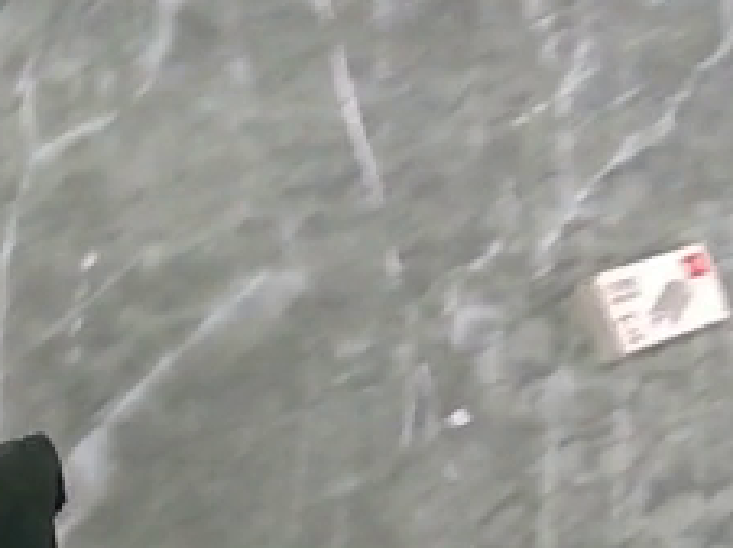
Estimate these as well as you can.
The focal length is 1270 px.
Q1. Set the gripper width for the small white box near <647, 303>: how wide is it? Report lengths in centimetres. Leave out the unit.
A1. 3

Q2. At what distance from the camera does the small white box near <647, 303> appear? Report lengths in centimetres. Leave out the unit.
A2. 46

